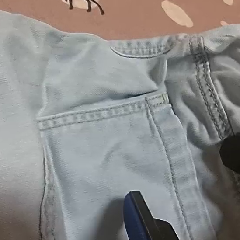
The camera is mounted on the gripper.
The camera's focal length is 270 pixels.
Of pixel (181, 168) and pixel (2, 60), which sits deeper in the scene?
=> pixel (181, 168)
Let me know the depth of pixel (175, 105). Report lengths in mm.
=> 152
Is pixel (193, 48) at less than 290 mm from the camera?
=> Yes.
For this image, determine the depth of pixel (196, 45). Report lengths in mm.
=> 148
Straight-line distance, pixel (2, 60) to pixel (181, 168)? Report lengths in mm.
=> 104
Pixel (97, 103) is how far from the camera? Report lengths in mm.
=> 140
